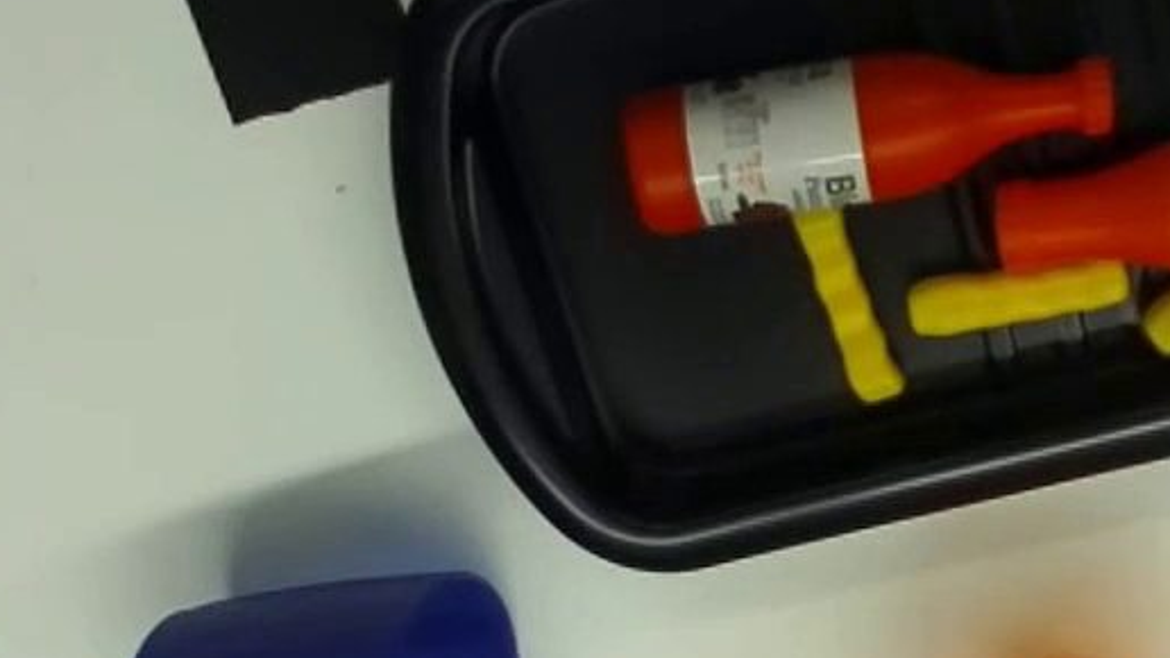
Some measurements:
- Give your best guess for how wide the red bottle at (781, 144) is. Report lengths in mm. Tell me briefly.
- Best guess: 32 millimetres.
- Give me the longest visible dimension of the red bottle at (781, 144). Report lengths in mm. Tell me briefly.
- 111 millimetres.
